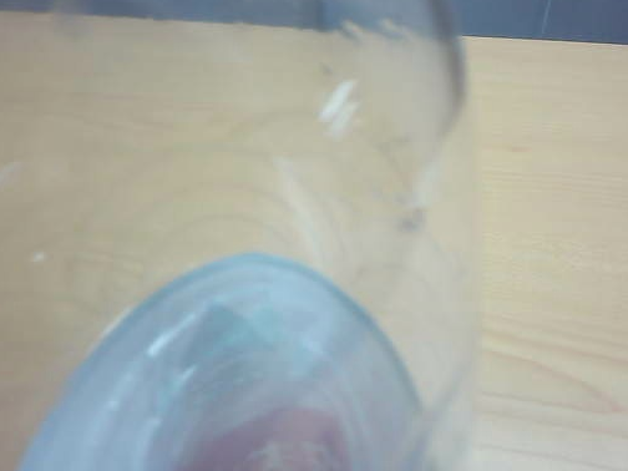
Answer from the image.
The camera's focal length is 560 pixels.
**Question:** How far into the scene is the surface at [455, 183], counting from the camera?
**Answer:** about 35.4 cm

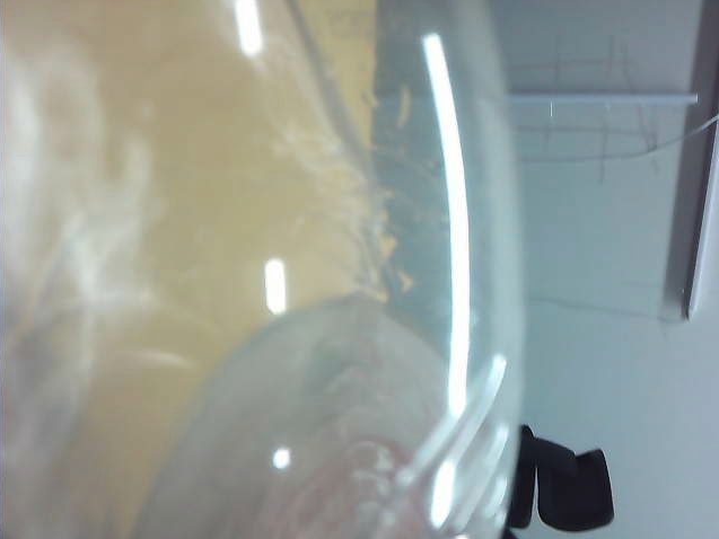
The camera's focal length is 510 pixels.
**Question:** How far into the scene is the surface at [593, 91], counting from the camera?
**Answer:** about 145.6 cm

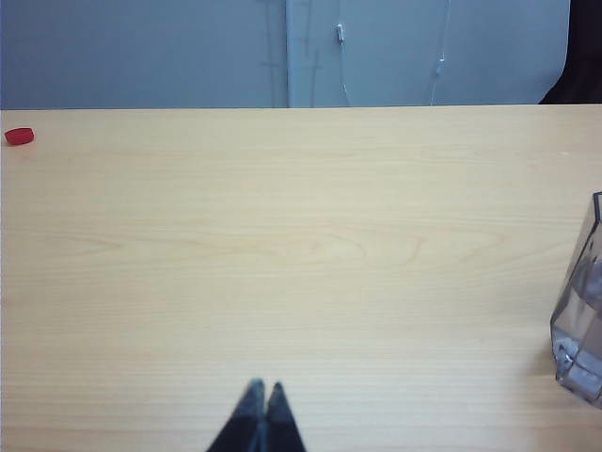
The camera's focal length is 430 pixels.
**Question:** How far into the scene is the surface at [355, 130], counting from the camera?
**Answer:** about 60.3 cm

